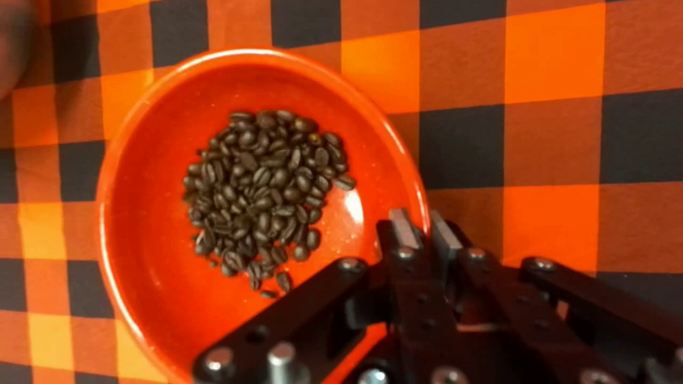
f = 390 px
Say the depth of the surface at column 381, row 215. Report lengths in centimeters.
approximately 19.2 cm
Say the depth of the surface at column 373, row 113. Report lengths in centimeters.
approximately 15.3 cm
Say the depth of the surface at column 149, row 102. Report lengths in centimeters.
approximately 16.9 cm
